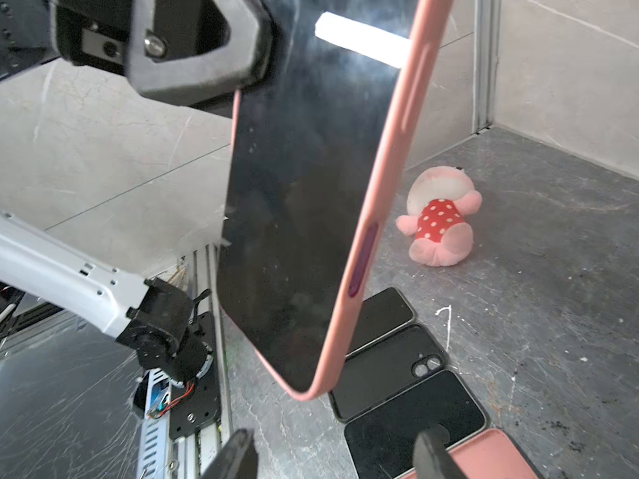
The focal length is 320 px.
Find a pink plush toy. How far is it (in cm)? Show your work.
Position in the image: (443, 198)
Edges: (428, 265), (447, 166)
Span in the image = √((447 - 428)² + (265 - 166)²) = 101 px
True span ≈ 16.3 cm
Depth = focal length × true span / span in the image = 320 × 16.3 / 101 = 51.6 cm
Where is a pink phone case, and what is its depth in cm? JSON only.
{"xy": [487, 456], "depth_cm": 31.5}
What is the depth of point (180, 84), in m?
0.115
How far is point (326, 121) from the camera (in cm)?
8.7
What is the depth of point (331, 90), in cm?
8.5
